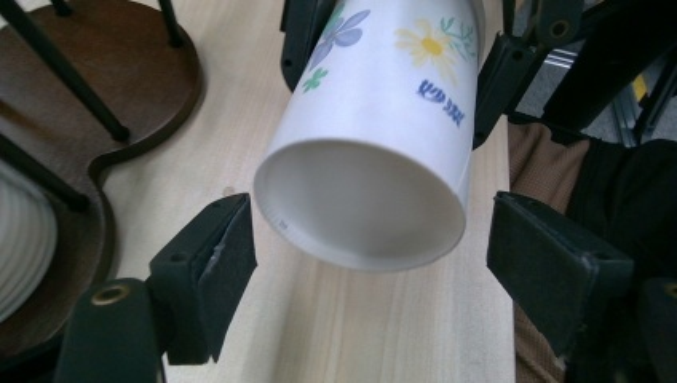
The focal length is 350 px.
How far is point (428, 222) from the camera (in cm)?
8.4
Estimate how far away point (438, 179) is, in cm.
7.1
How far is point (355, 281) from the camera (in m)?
0.17
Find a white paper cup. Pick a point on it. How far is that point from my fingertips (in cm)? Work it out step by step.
Where the fingertips would meet: at (368, 214), depth: about 11.4 cm
White paper cup: at (360, 179), depth: about 7.9 cm
Forward = object depth - fingertip depth = 7.9 - 11.4 = -3.5 cm
Right of the fingertips: about -0.5 cm
Down from the fingertips: about -1.0 cm
Straight-line distance = sqrt(forward^2 + right^2 + down^2) = sqrt((-3.5)^2 + (-0.5)^2 + (-1.0)^2) = 3.7 cm
